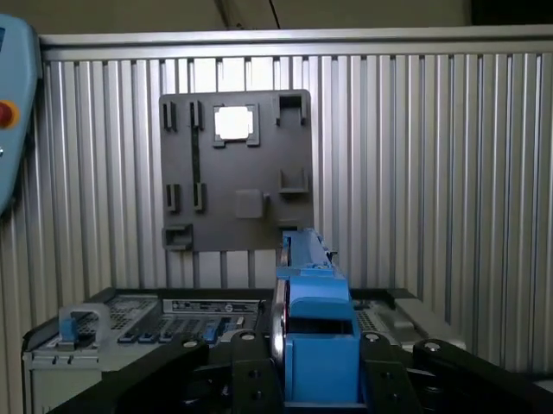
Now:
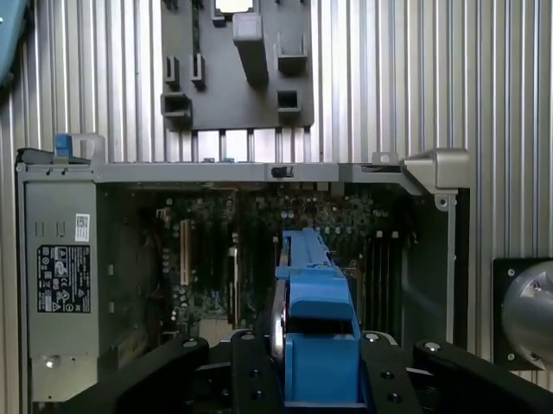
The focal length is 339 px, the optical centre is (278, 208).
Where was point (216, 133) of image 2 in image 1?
[217, 253]
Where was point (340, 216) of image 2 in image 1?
hidden
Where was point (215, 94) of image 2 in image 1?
[216, 216]
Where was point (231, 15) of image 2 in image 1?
[231, 140]
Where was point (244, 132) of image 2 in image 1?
[245, 252]
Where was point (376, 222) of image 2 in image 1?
hidden
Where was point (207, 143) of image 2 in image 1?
[208, 262]
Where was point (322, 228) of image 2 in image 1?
hidden
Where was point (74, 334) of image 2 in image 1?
out of view
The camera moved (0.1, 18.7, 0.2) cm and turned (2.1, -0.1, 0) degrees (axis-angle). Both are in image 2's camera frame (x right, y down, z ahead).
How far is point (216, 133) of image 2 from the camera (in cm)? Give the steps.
Match in image 1: (217, 253)
Lens distortion: small
Corrected for the turn = (217, 253) rotated by (-2.1, 0.1, 0) degrees = (217, 266)
Disparity in y = 266 - 133 = 133 px
Pixels from centre = 266 - 208 = 58 px
Depth = (focal length * move down - pixels from centre * move ahead) / disparity = (339 * 18.7 - 58 * 0.2) / 133 = (6339.3 - 11.6) / 133 = 6327.7 / 133 = 47.6 cm
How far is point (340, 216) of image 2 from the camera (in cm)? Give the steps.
Match in image 1: hidden, so can't triangulate
Depth ~ 45.2 cm
